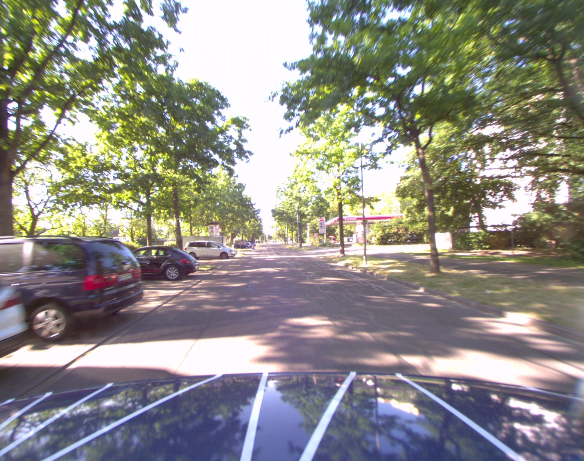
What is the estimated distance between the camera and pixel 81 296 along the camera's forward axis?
149 inches

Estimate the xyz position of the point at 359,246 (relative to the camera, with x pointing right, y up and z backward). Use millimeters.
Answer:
(9070, -2321, -36960)

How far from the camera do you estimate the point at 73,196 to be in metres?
13.5

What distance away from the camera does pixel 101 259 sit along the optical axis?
171 inches

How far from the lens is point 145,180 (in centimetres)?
1111

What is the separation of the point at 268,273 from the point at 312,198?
33.8 m

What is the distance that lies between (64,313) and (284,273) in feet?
30.0

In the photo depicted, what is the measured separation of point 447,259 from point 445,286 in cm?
853

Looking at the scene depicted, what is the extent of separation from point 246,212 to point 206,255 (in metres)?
26.4

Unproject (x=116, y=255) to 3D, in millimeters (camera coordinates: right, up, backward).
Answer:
(-3521, -498, -4804)

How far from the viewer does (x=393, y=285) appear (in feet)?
32.0

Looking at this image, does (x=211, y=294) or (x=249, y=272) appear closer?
(x=211, y=294)

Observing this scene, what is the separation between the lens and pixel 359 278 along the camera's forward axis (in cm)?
1113

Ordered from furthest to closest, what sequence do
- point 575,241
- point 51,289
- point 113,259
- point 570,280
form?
1. point 575,241
2. point 570,280
3. point 113,259
4. point 51,289

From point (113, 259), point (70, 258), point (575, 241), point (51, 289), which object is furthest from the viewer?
point (575, 241)

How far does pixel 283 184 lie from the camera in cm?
4768

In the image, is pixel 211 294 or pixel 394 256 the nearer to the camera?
pixel 211 294

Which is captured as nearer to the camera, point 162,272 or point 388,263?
point 162,272

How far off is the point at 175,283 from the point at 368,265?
10.1 metres

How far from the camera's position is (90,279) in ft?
12.8

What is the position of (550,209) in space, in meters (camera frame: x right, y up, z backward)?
(13.99, 1.10, -15.79)

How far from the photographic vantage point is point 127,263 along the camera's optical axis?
508 cm

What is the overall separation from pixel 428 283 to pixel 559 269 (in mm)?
5623
